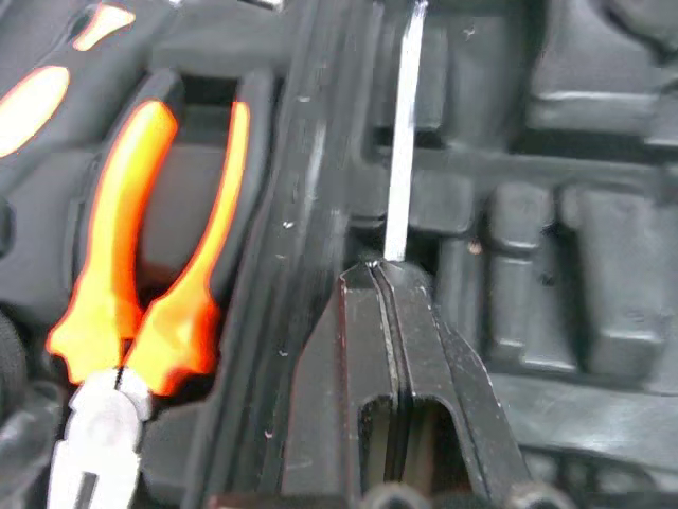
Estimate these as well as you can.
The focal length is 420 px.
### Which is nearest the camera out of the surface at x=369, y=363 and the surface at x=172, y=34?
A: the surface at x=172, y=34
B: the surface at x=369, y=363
B

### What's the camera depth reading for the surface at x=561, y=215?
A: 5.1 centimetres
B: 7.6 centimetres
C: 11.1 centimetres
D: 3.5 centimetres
C

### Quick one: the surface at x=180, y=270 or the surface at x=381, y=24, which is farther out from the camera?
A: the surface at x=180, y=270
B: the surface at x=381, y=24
B

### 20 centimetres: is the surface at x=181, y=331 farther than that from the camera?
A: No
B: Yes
A

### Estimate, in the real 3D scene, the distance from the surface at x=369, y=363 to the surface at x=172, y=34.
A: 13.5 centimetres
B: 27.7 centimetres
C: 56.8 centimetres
A

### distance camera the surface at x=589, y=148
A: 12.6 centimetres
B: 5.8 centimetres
A

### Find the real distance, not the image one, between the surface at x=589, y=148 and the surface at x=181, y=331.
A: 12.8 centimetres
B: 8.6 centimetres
A

